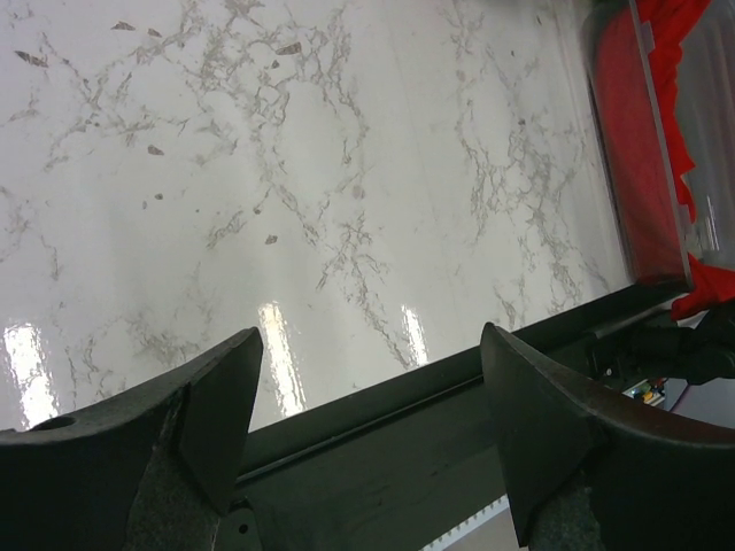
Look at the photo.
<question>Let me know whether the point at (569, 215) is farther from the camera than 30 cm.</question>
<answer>yes</answer>
